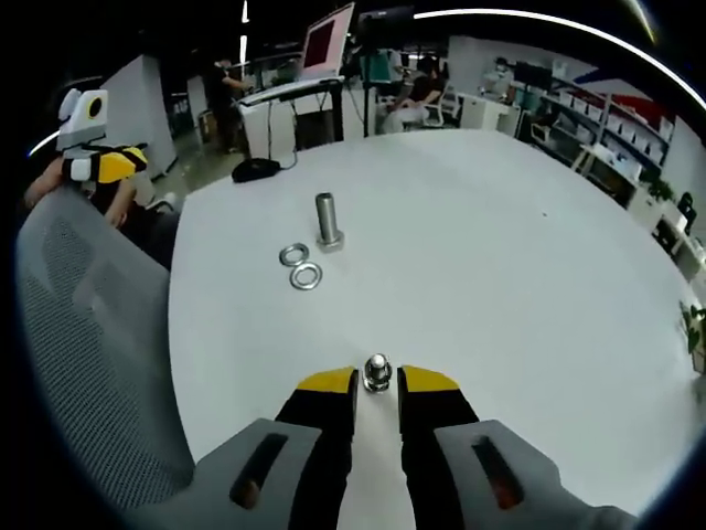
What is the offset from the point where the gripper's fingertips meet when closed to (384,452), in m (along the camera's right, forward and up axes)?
(-0.001, 0.001, -0.083)

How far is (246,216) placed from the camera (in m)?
0.328

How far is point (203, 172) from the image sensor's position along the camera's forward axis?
2.504 meters

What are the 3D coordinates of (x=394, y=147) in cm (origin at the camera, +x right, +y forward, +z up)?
(6.2, 53.2, 29.1)

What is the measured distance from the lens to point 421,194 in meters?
0.365

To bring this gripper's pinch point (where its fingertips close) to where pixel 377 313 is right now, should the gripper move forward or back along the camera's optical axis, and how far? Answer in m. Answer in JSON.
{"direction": "forward", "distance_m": 0.088}

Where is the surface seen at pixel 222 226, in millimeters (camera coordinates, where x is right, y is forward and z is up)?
(-234, 313, 58)

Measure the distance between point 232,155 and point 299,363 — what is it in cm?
384.6

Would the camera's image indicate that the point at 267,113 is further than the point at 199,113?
No

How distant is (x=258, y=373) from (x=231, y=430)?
61 mm

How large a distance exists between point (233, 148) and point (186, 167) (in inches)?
39.13

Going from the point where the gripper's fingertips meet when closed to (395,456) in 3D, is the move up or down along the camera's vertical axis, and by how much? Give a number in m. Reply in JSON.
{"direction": "down", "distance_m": 0.086}

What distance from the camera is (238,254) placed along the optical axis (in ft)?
0.883

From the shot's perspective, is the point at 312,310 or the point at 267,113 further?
the point at 267,113

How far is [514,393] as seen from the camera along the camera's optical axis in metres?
0.152

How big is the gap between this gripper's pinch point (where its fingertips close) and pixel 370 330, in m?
0.076

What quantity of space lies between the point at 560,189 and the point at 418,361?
0.615 metres

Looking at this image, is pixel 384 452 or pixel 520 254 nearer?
pixel 384 452

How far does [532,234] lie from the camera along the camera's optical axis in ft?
0.993

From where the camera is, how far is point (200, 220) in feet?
1.087

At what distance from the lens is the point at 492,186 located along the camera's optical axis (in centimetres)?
40.7

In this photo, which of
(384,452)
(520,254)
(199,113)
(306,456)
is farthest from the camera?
(199,113)

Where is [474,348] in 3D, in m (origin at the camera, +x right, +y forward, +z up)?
(0.096, 0.186, -0.077)

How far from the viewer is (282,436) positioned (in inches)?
2.04

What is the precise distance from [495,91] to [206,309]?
5.184m

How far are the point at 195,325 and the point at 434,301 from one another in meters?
0.256

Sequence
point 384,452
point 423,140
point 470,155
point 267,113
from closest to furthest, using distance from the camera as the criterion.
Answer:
1. point 384,452
2. point 470,155
3. point 423,140
4. point 267,113
